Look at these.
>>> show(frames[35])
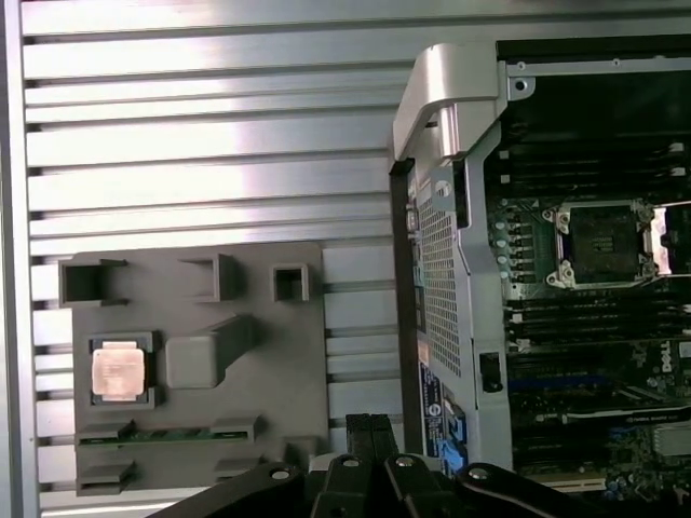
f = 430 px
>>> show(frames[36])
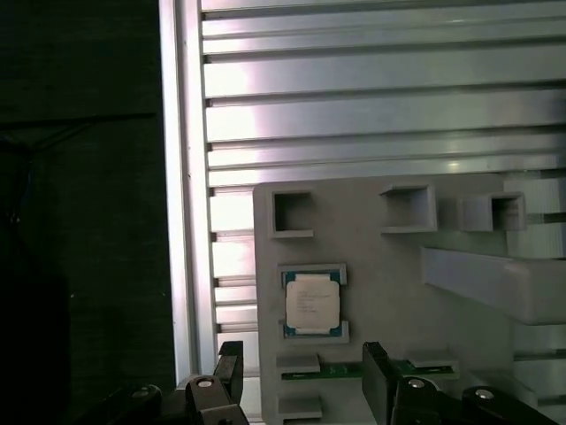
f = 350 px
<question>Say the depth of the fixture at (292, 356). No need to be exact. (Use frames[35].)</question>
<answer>37 cm</answer>
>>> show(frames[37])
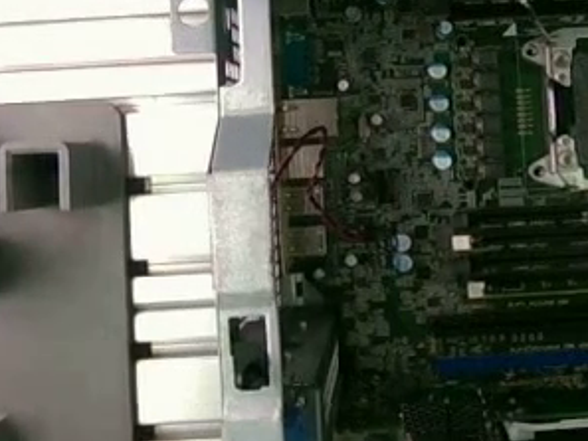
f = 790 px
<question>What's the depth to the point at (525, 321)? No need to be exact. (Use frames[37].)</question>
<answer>36 cm</answer>
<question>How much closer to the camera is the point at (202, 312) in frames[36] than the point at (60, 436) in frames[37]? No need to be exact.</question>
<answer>9 cm</answer>
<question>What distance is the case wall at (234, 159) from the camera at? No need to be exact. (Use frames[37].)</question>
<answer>22 cm</answer>
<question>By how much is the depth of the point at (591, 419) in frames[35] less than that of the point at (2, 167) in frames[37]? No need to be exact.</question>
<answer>6 cm</answer>
